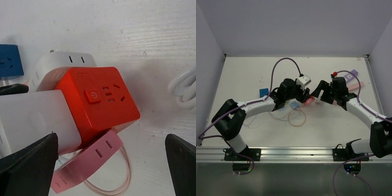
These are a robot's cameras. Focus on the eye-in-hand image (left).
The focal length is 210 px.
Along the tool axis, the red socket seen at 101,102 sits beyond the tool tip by 4 centimeters.
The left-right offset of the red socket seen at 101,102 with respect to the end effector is 1 centimeter to the left.
